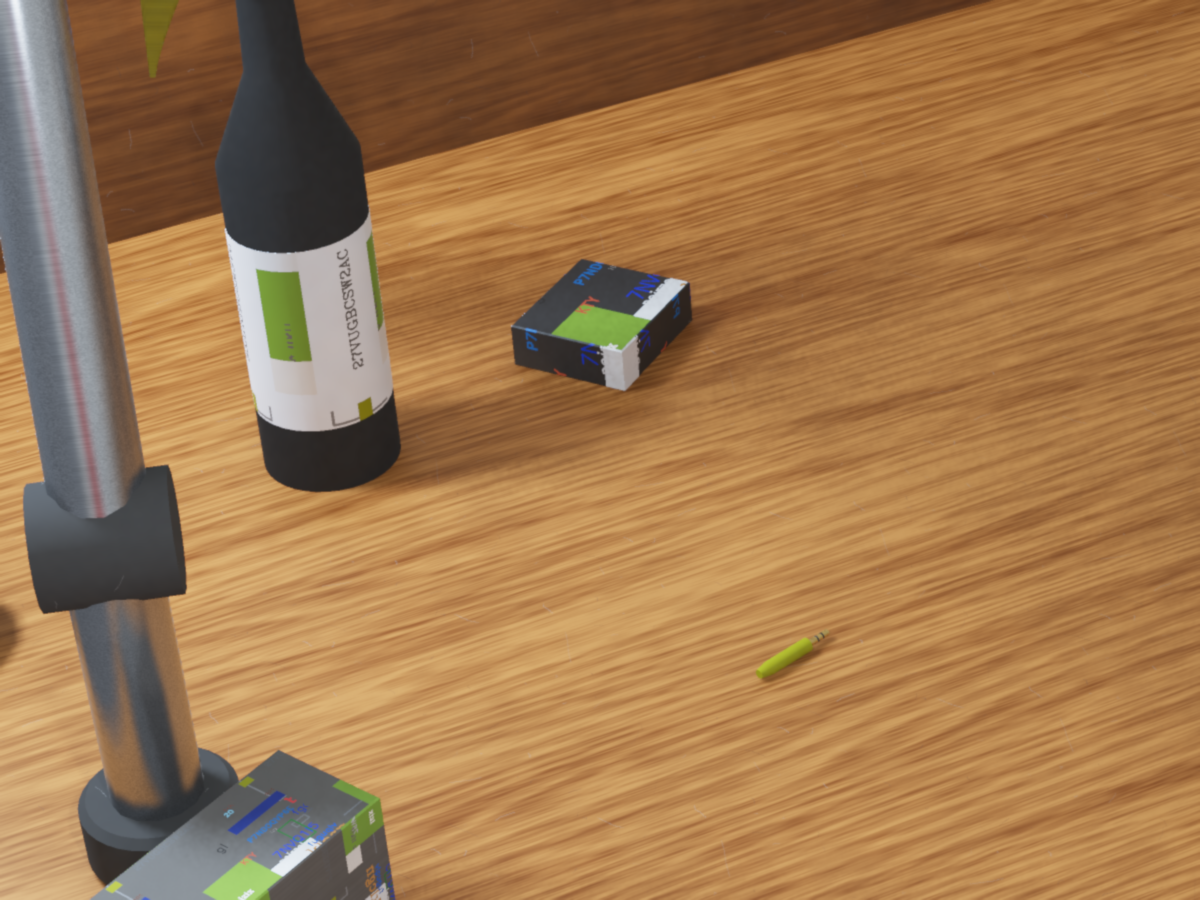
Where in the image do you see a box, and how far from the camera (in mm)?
(602, 324), 1711 mm

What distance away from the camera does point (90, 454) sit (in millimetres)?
1272

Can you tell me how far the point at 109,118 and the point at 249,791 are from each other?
75.9 centimetres

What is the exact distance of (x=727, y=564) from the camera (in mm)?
1558

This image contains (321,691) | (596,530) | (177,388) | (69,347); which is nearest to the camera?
(69,347)

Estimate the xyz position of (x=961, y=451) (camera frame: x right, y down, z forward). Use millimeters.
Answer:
(194, 1, 1627)

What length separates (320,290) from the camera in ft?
5.156

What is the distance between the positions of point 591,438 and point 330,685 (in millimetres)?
243

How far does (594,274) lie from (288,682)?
0.367 metres

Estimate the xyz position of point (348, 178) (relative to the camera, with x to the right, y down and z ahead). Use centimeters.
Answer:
(-12.9, -13.9, 155.3)

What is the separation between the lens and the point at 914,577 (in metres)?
1.537

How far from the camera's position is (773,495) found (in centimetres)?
160.6

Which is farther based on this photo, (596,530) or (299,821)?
(596,530)

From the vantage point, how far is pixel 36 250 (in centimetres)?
124.0

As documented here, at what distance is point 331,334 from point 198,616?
0.163 metres

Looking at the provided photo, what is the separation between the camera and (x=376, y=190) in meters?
1.918

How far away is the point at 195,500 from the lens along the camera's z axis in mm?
1643

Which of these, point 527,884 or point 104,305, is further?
point 527,884
